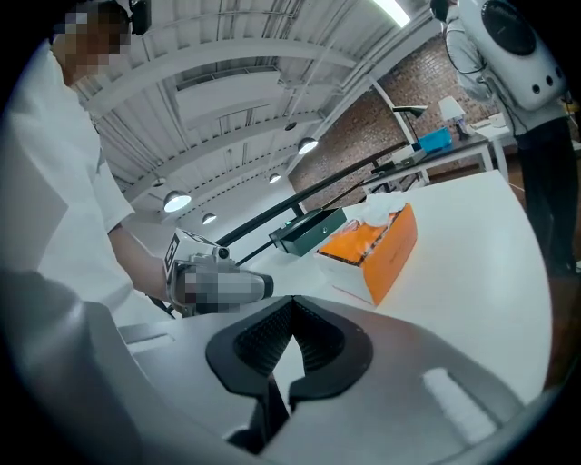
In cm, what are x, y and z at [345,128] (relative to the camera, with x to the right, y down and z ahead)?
(148.4, -283.3, 314.5)

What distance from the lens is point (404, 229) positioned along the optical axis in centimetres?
16.5

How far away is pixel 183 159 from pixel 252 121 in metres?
1.691

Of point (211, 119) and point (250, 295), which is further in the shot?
point (211, 119)

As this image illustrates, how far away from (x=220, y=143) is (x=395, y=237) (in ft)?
10.947

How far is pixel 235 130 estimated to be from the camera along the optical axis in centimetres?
250.4

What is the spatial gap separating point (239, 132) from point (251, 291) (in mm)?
3483

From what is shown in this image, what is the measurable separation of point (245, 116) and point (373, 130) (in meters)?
2.919

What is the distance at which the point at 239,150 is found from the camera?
3.378m

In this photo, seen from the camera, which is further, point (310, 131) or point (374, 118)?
point (310, 131)

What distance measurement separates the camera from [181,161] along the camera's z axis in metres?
2.113

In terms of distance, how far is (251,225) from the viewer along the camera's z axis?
3.409 feet

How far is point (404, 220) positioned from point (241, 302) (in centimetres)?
22.6

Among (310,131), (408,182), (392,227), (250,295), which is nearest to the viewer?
(250,295)

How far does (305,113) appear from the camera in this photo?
3182 millimetres

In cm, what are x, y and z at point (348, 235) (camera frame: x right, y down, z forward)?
(8.0, 0.7, 18.6)

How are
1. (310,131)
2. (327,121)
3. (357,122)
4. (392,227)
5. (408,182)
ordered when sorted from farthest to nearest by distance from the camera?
(310,131) > (327,121) > (357,122) > (408,182) > (392,227)

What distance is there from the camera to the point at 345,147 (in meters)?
3.519

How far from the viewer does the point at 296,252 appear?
455mm

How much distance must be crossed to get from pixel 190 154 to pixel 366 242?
3.320 meters

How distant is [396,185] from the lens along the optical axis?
5.320 feet

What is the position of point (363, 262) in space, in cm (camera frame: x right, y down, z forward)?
(7.6, 3.3, 13.3)

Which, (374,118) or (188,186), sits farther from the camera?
(188,186)
